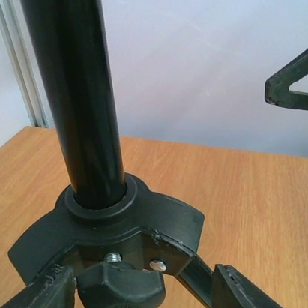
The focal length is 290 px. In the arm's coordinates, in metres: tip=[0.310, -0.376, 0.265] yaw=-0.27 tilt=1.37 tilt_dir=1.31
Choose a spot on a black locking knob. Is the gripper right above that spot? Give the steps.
Black locking knob: at (121, 296)
Where the gripper would land: (142, 281)
Offset right in the picture ≈ -0.005 m
Offset up in the picture ≈ -0.012 m
Picture right, in the arm's axes = (cos(yaw), sin(yaw)) = (cos(-0.27), sin(-0.27)) = (0.964, -0.267)
Picture up, in the arm's axes = (-sin(yaw), cos(yaw)) = (0.267, 0.964)
Move = offset right * picture right + offset up * picture up = -0.005 * (0.964, -0.267) + (-0.012) * (0.267, 0.964) = (-0.008, -0.010) m
New position = tip + move = (0.310, -0.376) + (-0.008, -0.010) = (0.302, -0.386) m
Distance to move = sqrt((-0.008)^2 + (-0.010)^2) = 0.013 m
Lined up (within 0.02 m)? 0.013 < 0.02, so yes
